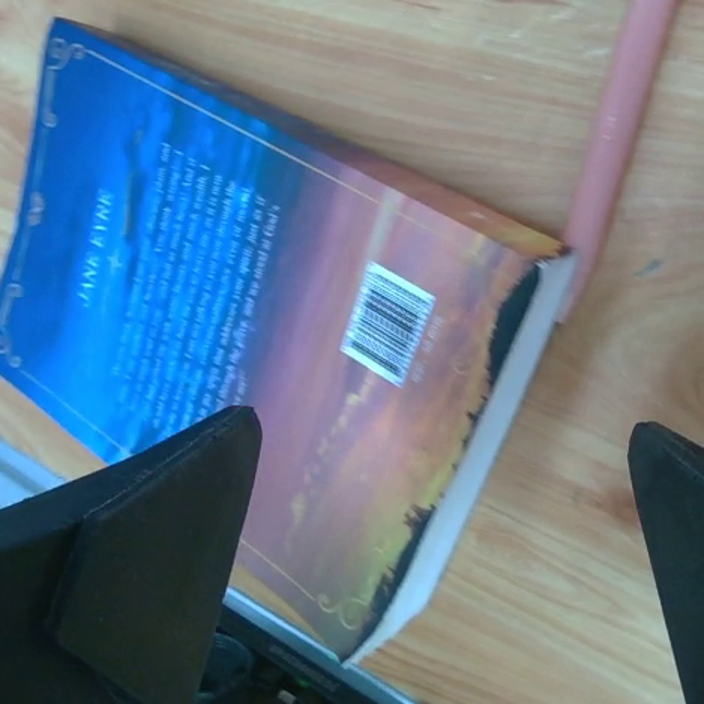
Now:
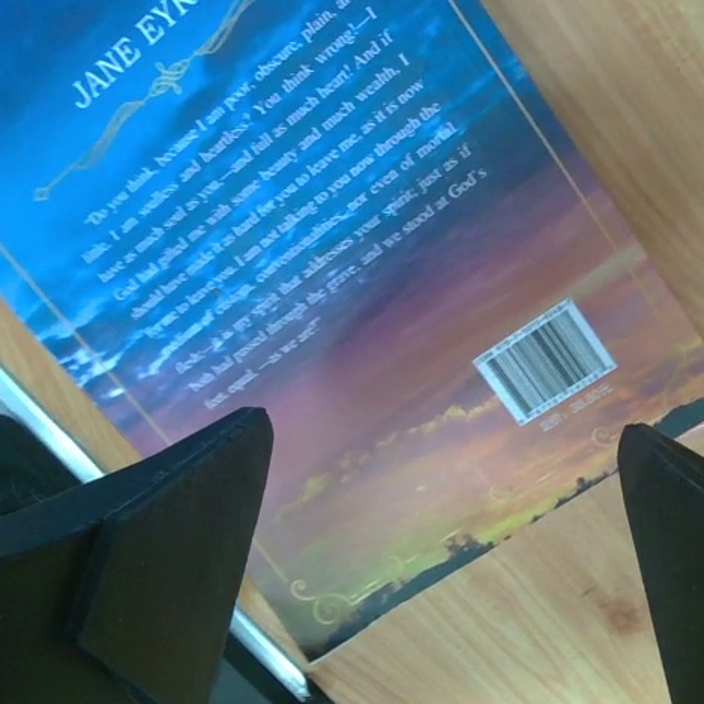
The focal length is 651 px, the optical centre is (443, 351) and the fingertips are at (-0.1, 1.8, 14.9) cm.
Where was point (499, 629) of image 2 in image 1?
[530, 578]
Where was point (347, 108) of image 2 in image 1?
[194, 218]
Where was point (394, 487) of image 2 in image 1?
[346, 485]
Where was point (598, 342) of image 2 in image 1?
[410, 285]
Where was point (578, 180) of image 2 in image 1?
[328, 170]
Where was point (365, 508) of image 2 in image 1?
[337, 513]
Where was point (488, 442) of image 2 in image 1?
[386, 413]
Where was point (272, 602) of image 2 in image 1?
[306, 618]
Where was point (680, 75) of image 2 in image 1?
[339, 48]
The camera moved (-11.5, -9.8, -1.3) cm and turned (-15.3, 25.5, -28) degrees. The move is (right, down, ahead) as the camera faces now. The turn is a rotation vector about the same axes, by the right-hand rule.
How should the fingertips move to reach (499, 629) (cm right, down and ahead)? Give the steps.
Same point in image 1: (530, 578)
Lens distortion: small
With the camera's turn undone = (530, 578) rotated by (15.3, -25.5, 28) degrees = (167, 351)
Shift in x = 167 − 499 = -332 px
Pixels from centre = 167 − 443 = -276 px
Depth = (focal length × move right − pixels from centre × move ahead) / shift = (651 × (-11.5) − (-276) × (-1.3)) / (-332) = (-7486.5 − 358.8) / (-332) = -7845.3 / (-332) = 23.6 cm
Right of the camera = (x − centre x) × depth / focal length = (499 − 443) × 23.6 / 651 = 2.0 cm
Down from the camera = (y − centre y) × depth / focal length = (629 − 351) × 23.6 / 651 = 10.1 cm
Offset = (right, down, depth) − fingertips = (2.0, 10.1, 23.6) − (-0.1, 1.8, 14.9) = (2.1, 8.3, 8.7) cm
If I closed now, would that point be between the fingertips? no
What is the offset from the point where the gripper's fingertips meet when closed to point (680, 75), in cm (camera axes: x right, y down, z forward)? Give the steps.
Same point in image 1: (339, 48)
Lens distortion: small
With the camera's turn undone = (339, 48) rotated by (15.3, -25.5, 28) degrees = (232, -369)
Shift in x = 232 − 680 = -448 px
Pixels from centre = 232 − 443 = -211 px
Depth = (focal length × move right − pixels from centre × move ahead) / shift = (651 × (-11.5) − (-211) × (-1.3)) / (-448) = (-7486.5 − 274.3) / (-448) = -7760.8 / (-448) = 17.3 cm
Right of the camera = (x − centre x) × depth / focal length = (680 − 443) × 17.3 / 651 = 6.3 cm
Down from the camera = (y − centre y) × depth / focal length = (75 − 351) × 17.3 / 651 = -7.3 cm
Offset = (right, down, depth) − fingertips = (6.3, -7.3, 17.3) − (-0.1, 1.8, 14.9) = (6.4, -9.1, 2.4) cm
If I closed now, would that point be between the fingertips? no
